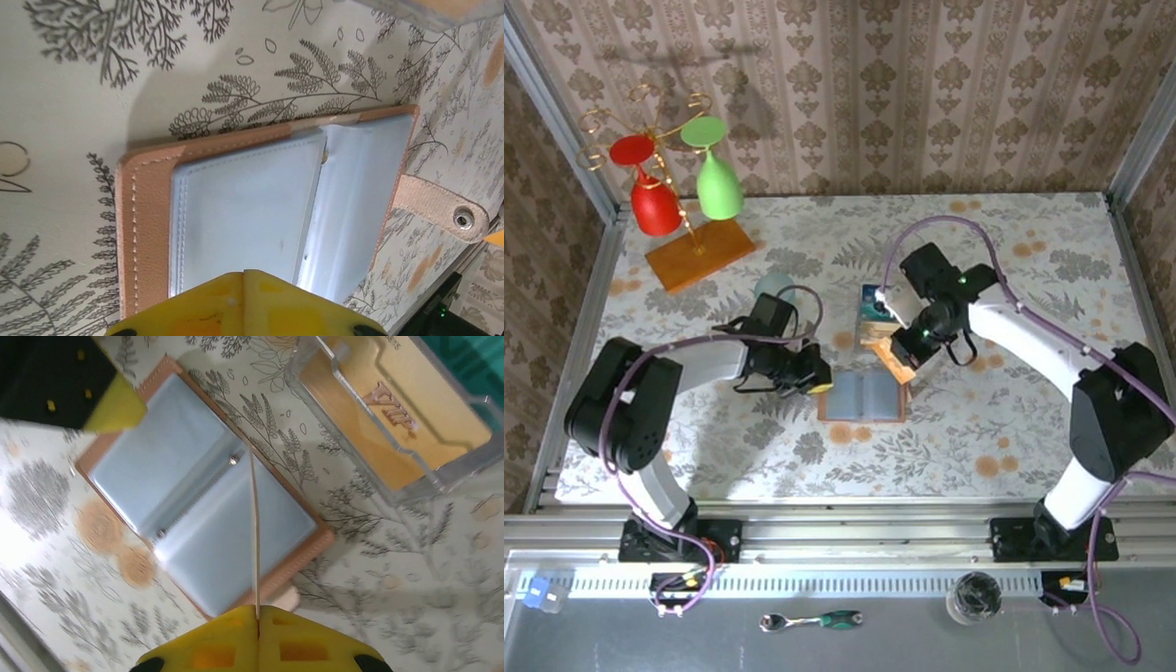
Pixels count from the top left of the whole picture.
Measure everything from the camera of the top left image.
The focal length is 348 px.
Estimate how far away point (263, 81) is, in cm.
10.4
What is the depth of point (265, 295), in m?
0.076
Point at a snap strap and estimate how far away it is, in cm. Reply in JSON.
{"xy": [438, 202], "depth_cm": 18.7}
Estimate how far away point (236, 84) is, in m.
0.097
